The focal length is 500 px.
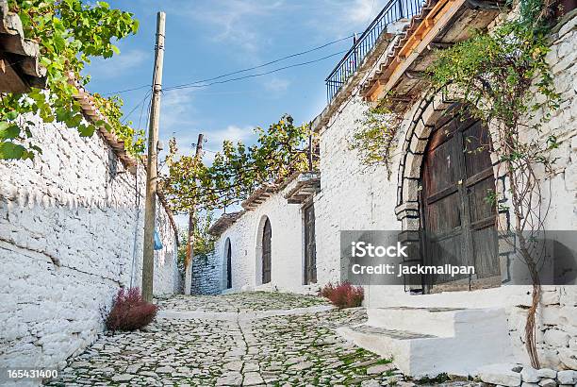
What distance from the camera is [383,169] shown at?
805cm

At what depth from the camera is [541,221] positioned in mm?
4316

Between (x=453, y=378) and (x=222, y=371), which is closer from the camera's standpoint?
(x=453, y=378)

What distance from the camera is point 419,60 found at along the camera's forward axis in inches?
223

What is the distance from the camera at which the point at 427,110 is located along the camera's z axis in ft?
21.9

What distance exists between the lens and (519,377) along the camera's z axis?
3908 mm

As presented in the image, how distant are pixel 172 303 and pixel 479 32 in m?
8.54

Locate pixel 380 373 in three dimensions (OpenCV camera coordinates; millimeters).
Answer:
(858, 1676, 4668)

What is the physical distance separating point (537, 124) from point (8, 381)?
4849 millimetres

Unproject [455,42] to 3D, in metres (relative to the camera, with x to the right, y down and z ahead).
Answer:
(1.77, -1.60, 5.30)

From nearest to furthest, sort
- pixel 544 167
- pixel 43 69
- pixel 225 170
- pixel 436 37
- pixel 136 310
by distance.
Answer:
pixel 43 69 < pixel 544 167 < pixel 436 37 < pixel 136 310 < pixel 225 170

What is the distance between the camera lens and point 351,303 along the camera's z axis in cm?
855

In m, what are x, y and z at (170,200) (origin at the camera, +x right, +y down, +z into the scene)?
(-4.12, 0.25, 17.44)

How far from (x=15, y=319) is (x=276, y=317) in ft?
17.0

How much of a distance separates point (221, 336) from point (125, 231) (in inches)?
97.7

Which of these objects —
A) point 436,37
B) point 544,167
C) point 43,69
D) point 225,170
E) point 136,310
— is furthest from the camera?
point 225,170

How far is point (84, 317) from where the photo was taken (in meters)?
5.91

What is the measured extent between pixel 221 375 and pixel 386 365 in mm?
1714

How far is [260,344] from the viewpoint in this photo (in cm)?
664

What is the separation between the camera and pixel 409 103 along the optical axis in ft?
22.9

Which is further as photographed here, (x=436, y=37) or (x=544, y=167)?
(x=436, y=37)

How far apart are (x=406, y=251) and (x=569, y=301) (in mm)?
3234
